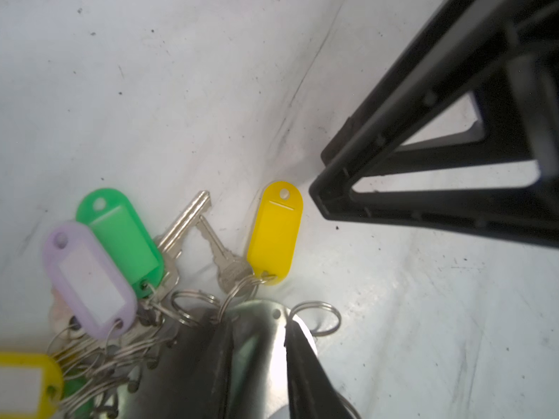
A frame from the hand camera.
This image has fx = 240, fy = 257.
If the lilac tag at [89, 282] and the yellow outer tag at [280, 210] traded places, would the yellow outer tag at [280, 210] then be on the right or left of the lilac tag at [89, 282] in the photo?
Left

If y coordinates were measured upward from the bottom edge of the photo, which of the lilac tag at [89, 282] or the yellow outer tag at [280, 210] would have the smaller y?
The lilac tag

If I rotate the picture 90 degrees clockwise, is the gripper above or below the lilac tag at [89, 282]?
Below

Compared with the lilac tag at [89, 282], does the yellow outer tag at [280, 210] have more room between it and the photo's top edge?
No

